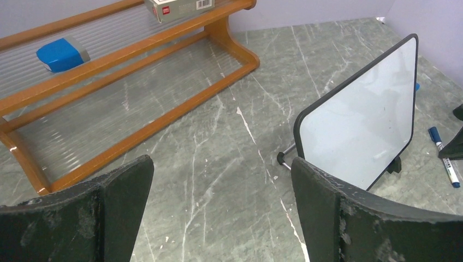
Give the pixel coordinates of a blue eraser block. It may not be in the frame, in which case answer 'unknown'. (x=61, y=53)
